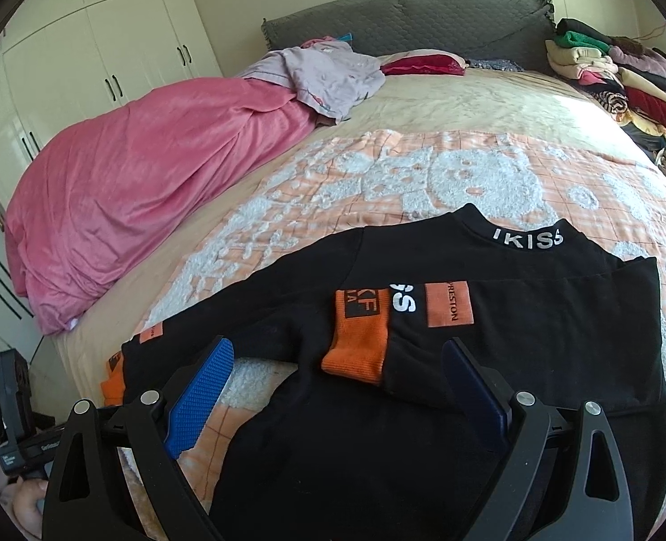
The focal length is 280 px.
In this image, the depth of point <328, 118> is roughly 0.70 metres.
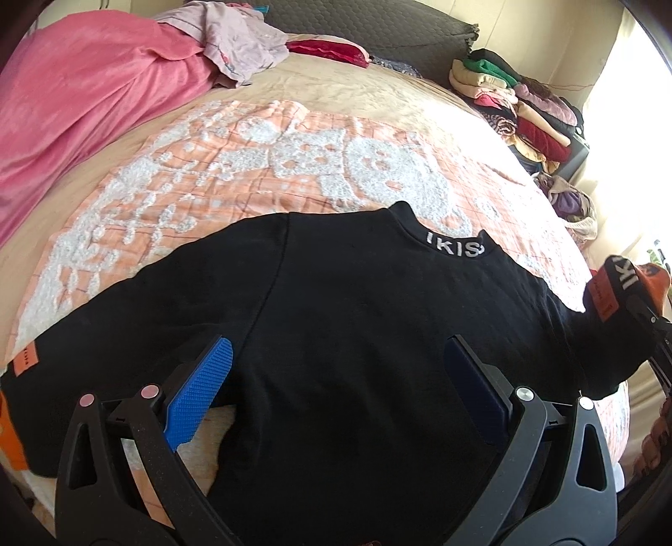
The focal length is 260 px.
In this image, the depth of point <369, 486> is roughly 0.12 metres.
